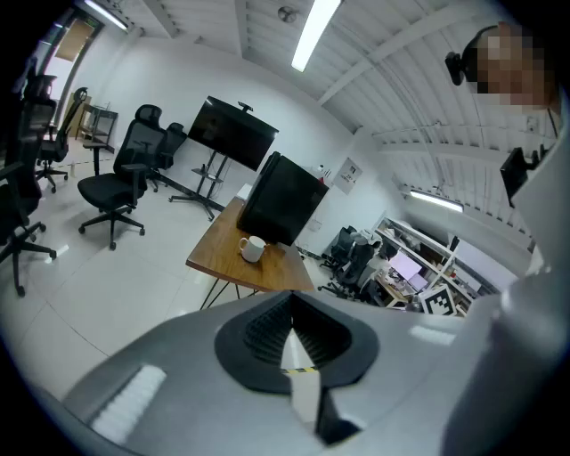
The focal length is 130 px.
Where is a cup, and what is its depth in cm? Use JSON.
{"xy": [251, 248], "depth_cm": 54.5}
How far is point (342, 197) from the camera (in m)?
2.56
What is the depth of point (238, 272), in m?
0.48
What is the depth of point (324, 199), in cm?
249.7
